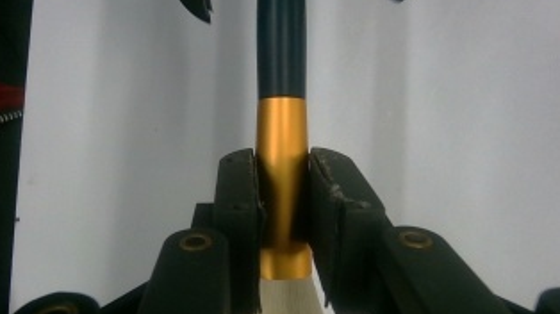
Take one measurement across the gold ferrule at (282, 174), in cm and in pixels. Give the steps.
Real size ≈ 4.1 cm
Endpoints: (280, 97), (286, 279)
Size in the image = √((286 − 280)² + (279 − 97)²) = 182 px
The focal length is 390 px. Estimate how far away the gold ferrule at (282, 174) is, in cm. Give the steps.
Distance = focal length × real size / size in the image = 390 × 4.1 / 182 = 8.8 cm
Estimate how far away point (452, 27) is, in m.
0.184
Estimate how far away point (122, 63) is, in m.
0.194
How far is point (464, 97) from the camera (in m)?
0.180
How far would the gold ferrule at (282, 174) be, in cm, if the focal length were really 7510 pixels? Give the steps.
Distance = focal length × real size / size in the image = 7510 × 4.1 / 182 = 169.2 cm
